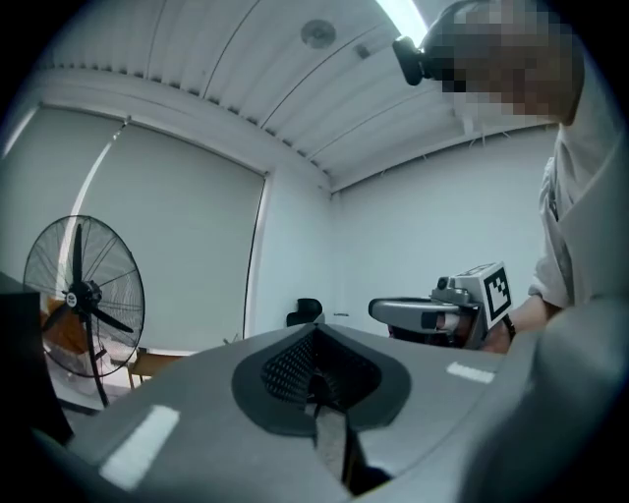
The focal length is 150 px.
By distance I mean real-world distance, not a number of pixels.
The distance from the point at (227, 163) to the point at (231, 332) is 1.7 m.
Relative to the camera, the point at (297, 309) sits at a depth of 1.4 m.
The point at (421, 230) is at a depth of 1.3 m.
